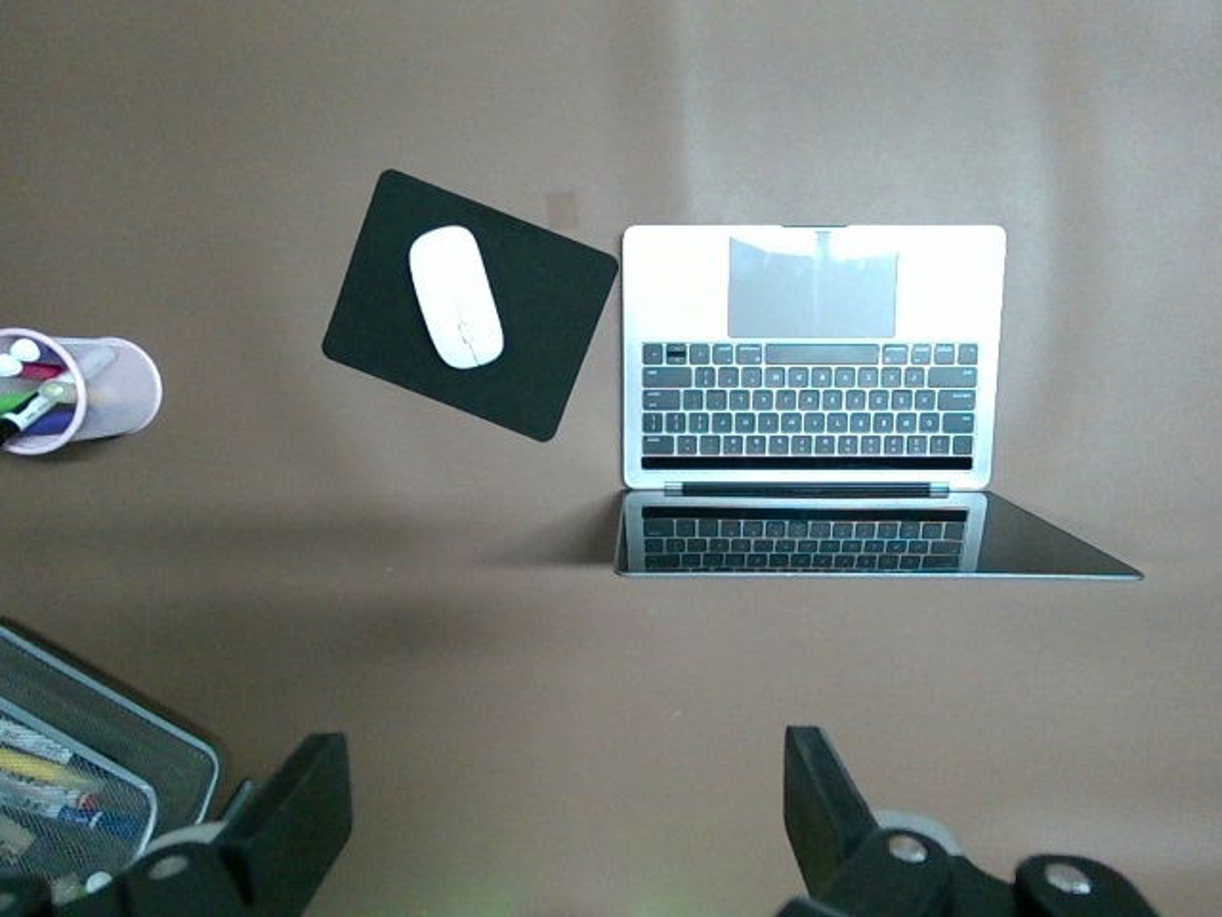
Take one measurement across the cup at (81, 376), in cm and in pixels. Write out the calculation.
Physical size: about 7.8 cm
Edge pixels: (81, 339), (81, 440)
Size in the image = 440 - 339 = 101 px
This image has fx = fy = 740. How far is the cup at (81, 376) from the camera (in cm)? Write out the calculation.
Distance = focal length * physical size / size in the image = 740 * 7.8 / 101 = 57.1 cm
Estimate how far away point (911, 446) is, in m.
0.601
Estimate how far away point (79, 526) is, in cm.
63.6
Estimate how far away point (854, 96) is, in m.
0.569
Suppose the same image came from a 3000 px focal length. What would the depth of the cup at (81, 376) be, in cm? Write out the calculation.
Distance = focal length * physical size / size in the image = 3000 * 7.8 / 101 = 231.7 cm
